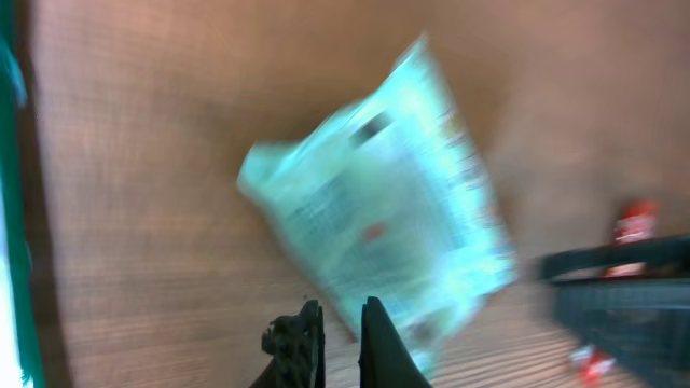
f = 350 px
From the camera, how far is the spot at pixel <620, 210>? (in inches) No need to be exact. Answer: 11 inches
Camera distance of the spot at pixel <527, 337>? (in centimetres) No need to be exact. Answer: 24 centimetres
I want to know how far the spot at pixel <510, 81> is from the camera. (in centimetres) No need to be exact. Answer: 19 centimetres
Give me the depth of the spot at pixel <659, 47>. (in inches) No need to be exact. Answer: 10 inches
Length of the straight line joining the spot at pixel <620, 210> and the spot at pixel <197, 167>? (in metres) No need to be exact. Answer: 0.32 metres
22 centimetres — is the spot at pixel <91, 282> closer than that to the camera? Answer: yes
